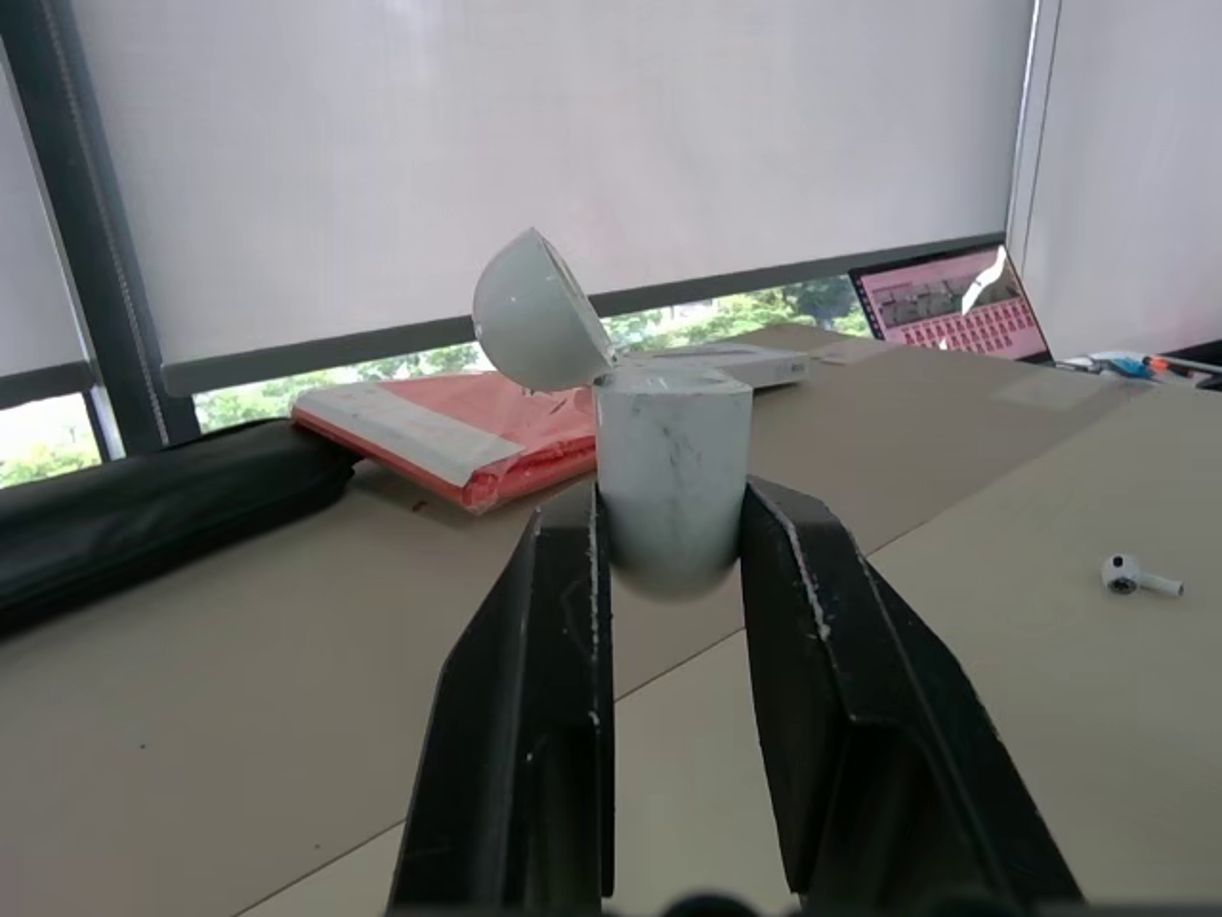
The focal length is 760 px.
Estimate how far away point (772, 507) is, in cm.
8.8
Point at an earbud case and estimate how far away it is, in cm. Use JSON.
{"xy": [669, 478], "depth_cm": 8.9}
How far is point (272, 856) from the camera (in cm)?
21.4
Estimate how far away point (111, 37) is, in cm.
56.1
